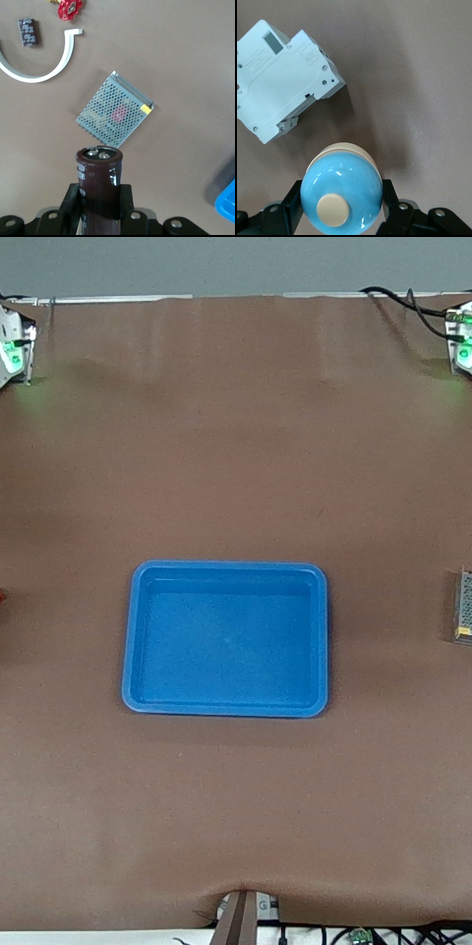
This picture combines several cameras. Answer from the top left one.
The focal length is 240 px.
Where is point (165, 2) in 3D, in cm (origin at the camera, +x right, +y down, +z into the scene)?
(8.3, -19.6, 40.1)

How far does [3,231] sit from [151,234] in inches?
2.61

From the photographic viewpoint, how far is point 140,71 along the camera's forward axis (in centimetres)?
44.5

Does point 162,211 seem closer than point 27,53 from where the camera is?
No

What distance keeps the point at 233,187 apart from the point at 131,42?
1.127ft

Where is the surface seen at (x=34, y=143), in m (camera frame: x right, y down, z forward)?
(-0.184, 0.058, 0.525)

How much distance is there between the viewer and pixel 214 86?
0.438 meters

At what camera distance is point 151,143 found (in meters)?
0.492

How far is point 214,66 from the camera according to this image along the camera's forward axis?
1.399ft

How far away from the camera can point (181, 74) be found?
0.438 meters

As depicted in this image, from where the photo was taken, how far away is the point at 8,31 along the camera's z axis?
0.450 m

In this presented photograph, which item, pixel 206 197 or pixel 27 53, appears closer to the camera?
pixel 27 53

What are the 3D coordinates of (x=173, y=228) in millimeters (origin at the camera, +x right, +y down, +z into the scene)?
(25, 50, 107)

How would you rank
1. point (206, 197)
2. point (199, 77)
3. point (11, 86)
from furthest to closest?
point (206, 197) > point (11, 86) > point (199, 77)

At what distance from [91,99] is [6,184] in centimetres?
32.9

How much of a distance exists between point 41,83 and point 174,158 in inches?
12.39

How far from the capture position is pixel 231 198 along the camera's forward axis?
509 mm

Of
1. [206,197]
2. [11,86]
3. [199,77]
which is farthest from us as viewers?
[206,197]

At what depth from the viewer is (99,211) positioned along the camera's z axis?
143 mm

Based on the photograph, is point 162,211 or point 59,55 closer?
point 59,55

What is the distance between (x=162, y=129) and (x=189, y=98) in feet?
0.267

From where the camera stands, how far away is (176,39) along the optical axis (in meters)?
0.419

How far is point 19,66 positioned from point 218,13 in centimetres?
38.1
